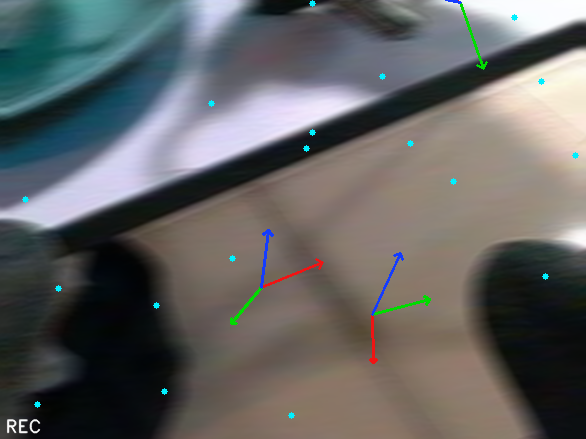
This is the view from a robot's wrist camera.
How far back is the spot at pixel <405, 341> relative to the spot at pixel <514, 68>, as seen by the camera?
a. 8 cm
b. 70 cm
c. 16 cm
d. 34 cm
b
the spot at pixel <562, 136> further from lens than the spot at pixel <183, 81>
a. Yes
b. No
a
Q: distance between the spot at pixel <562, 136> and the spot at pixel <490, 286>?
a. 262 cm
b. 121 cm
b
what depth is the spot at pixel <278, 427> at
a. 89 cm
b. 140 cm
a
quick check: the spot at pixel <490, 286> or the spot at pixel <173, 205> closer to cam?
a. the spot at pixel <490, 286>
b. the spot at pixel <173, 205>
a
